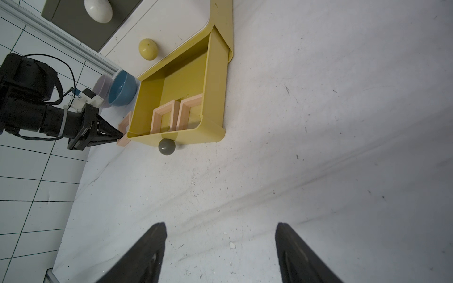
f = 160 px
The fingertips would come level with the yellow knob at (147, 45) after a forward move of 21.6 centimeters.
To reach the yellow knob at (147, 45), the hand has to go left.
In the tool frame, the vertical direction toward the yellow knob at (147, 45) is up.
